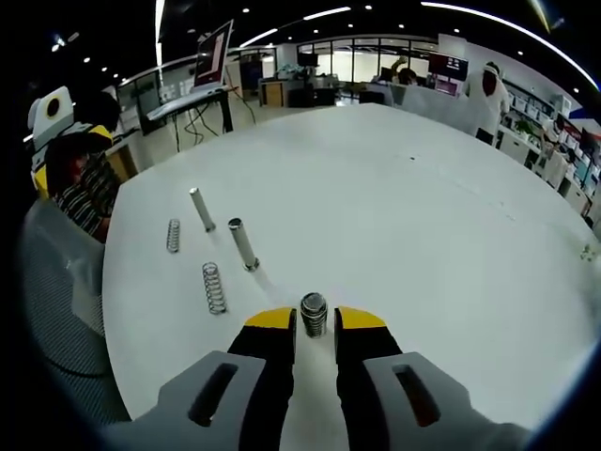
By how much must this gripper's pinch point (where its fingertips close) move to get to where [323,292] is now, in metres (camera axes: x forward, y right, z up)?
(0.041, 0.009, 0.000)

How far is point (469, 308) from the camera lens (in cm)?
13.3

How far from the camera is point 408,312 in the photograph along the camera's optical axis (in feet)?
0.47

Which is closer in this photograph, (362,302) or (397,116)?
(362,302)

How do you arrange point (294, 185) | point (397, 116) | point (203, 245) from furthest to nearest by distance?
point (397, 116) → point (294, 185) → point (203, 245)

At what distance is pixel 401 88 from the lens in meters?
1.65

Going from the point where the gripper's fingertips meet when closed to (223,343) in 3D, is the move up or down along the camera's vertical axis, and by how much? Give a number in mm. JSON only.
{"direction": "down", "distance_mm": 38}

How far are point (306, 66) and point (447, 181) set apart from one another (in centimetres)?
508.0

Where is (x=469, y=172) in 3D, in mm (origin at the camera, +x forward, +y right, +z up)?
(342, 376, 116)

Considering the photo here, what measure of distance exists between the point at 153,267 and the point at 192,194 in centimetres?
10.7

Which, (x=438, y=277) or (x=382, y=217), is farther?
(x=382, y=217)

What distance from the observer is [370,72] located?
4.18 m

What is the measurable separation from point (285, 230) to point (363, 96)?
491.4cm

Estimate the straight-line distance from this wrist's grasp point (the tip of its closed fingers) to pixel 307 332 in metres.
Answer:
0.02

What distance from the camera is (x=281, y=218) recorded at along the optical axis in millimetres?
243

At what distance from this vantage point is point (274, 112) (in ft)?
13.76

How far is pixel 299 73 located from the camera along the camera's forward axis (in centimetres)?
409.6

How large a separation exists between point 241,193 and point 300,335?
8.80 inches

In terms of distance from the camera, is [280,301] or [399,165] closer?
[280,301]

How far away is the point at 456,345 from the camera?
0.11 m

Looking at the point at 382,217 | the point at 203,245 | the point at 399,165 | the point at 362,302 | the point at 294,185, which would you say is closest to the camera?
the point at 362,302

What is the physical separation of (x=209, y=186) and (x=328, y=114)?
0.56 meters

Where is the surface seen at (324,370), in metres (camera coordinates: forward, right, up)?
(0.116, 0.012, -0.109)

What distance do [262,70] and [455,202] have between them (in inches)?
245.04

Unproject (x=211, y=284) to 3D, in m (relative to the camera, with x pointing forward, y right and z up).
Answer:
(0.174, -0.095, -0.062)

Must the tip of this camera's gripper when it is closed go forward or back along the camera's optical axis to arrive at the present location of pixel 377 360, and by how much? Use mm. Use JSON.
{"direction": "back", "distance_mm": 71}

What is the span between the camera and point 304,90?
4.24 meters
